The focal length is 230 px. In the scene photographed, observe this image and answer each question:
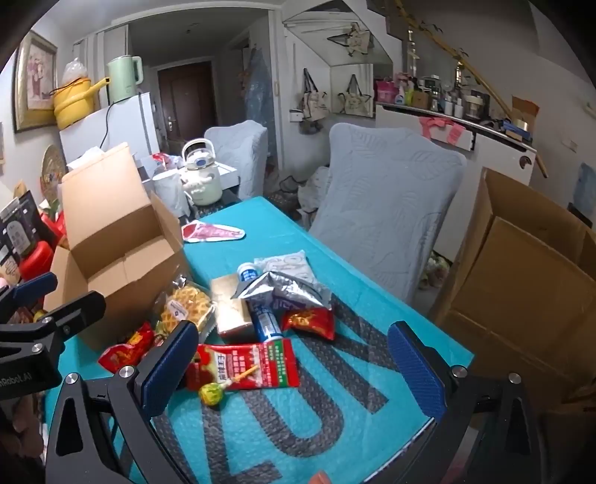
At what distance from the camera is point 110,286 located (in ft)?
1.15

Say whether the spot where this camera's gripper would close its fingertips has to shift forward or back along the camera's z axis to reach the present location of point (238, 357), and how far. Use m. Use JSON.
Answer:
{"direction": "forward", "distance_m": 0.108}

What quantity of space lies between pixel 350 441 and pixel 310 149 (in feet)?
7.39

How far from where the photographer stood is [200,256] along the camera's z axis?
422 mm

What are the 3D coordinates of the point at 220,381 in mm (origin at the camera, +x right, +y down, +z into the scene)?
(-83, 145, 223)

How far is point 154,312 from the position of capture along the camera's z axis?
0.987 ft

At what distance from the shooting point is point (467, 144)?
0.87 metres

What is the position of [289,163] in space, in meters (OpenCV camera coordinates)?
(-0.036, -0.852, 2.038)

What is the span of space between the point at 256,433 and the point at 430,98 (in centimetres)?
173.0

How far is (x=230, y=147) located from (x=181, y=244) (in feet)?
2.05

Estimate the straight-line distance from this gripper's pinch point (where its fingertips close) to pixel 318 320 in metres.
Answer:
0.15

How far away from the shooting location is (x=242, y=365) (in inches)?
9.16

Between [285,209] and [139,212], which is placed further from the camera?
[285,209]

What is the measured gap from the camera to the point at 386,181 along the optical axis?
564 mm

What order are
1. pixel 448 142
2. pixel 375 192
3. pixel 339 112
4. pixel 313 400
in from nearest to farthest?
pixel 313 400 < pixel 375 192 < pixel 448 142 < pixel 339 112

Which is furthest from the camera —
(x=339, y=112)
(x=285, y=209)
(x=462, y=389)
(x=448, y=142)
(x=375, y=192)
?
(x=339, y=112)

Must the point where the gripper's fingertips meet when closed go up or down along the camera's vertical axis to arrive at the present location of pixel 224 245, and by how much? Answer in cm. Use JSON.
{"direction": "up", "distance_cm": 5.3}

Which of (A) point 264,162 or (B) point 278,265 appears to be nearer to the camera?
(B) point 278,265

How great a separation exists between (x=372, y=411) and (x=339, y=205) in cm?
59.0

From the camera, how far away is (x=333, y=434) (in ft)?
0.58

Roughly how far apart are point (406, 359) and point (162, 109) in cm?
404.8

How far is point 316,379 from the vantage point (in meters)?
0.23

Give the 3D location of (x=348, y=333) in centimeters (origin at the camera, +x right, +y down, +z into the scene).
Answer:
(7.1, 10.2, 27.8)

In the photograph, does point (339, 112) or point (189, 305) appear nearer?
point (189, 305)

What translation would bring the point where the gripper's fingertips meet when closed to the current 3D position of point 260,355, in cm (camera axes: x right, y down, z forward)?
(-3.8, 7.7, 11.0)

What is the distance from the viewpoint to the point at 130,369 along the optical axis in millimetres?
61

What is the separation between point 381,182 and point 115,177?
69.2 cm
